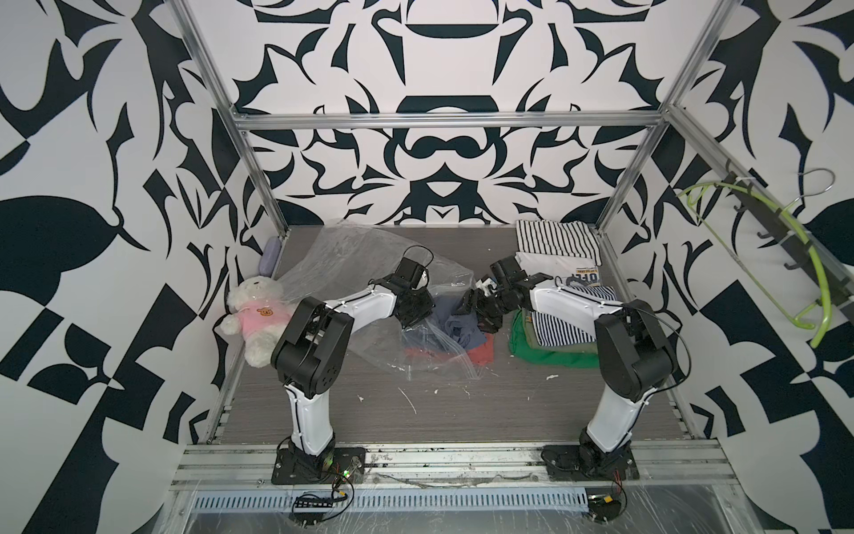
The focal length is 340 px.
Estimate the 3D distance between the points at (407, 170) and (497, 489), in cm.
89.2
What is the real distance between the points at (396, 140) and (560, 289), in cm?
66.5
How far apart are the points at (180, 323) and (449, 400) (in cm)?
67.1
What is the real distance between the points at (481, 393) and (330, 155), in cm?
81.9
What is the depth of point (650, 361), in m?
0.501
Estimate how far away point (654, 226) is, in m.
1.001
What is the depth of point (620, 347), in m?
0.493
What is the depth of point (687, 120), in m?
0.854
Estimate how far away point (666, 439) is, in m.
0.791
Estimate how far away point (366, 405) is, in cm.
83.9
